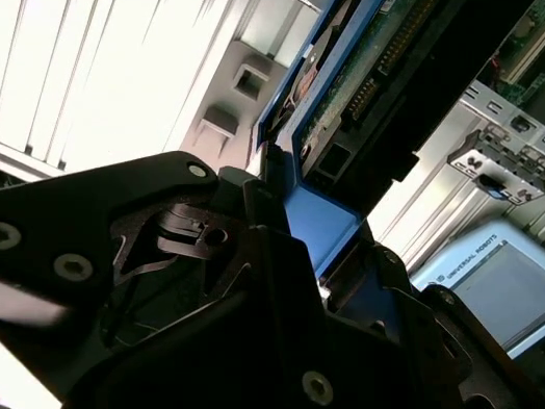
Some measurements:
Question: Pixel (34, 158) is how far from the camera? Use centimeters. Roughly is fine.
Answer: Depth: 49cm.

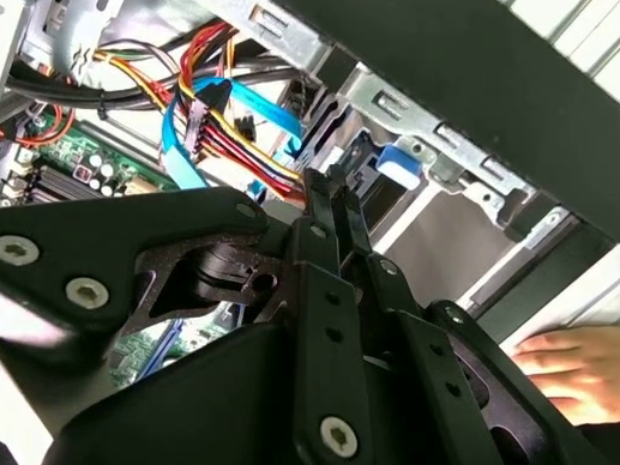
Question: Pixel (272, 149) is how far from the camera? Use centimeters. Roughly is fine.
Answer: Depth: 33cm.

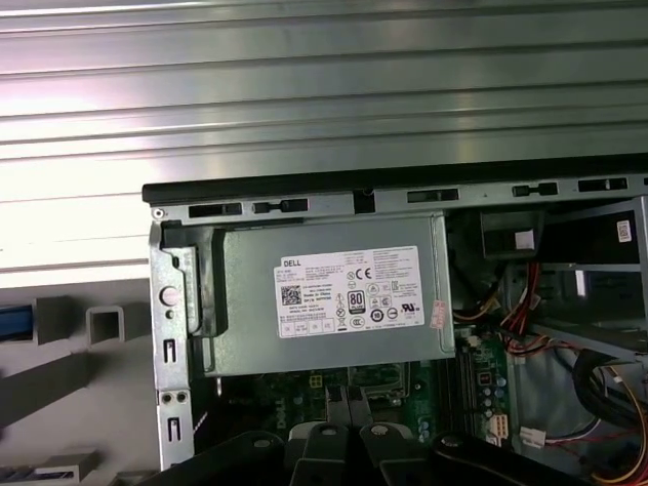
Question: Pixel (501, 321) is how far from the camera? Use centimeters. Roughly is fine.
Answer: Depth: 33cm.

